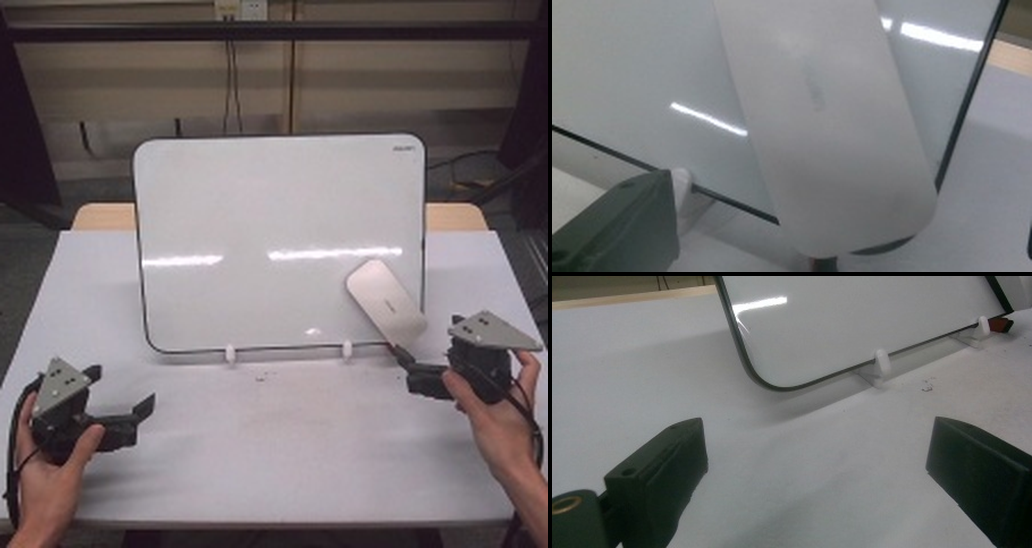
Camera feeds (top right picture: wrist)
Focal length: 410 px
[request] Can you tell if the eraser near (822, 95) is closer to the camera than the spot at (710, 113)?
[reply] yes
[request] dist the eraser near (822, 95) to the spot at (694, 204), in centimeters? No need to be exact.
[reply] 9cm
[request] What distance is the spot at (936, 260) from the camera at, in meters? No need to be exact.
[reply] 0.20m
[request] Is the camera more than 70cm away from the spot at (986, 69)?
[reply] no
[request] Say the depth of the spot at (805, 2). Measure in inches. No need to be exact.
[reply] 6in
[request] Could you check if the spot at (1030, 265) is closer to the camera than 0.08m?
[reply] no
